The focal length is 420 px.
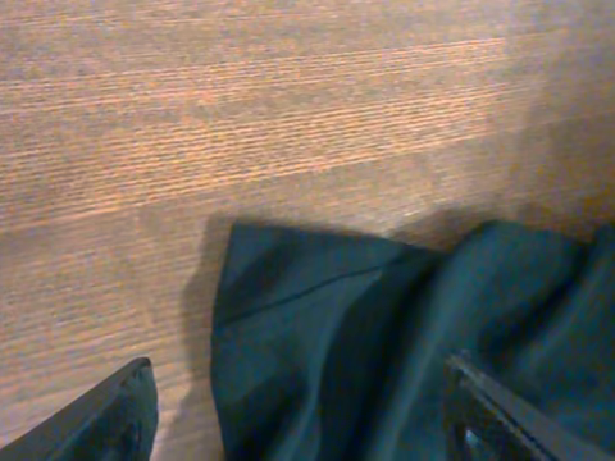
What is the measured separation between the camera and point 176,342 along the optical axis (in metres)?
0.182

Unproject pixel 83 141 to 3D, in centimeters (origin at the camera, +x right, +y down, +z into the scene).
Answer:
(-10.0, -4.0, 18.3)

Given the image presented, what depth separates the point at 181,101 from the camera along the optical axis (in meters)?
0.197

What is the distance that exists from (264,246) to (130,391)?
11.7 cm

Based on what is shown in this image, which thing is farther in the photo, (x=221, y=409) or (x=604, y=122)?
(x=604, y=122)

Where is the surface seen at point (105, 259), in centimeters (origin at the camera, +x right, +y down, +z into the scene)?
(-8.8, 1.3, 17.9)

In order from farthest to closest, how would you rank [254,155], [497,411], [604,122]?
[604,122] > [254,155] > [497,411]

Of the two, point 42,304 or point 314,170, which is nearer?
point 42,304

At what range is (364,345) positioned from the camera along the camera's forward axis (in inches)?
7.71

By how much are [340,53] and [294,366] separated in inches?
6.40

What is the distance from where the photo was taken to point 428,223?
224mm

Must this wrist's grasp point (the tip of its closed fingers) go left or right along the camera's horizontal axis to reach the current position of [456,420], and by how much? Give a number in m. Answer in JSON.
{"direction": "right", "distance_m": 0.033}

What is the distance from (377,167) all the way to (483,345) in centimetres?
10.6

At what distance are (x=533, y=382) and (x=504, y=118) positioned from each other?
0.487 ft

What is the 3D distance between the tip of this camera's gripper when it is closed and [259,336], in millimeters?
90

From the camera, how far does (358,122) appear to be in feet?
0.725

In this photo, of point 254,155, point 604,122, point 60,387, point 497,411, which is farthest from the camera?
point 604,122

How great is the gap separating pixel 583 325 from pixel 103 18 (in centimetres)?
28.8

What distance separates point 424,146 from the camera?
230 millimetres

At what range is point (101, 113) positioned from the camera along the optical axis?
0.612ft

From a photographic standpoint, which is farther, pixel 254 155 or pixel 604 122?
pixel 604 122

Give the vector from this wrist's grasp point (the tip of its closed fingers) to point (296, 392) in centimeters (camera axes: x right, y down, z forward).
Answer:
(-0.2, 3.7, 8.6)

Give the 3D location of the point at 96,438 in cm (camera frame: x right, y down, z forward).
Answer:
(-3.5, 3.5, 6.8)

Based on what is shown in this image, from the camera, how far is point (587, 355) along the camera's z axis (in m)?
0.222

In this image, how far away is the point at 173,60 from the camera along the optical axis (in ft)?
0.651

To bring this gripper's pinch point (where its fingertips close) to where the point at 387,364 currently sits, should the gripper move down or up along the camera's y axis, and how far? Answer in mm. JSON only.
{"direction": "down", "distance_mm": 28}

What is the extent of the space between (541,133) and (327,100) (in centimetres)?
13.8
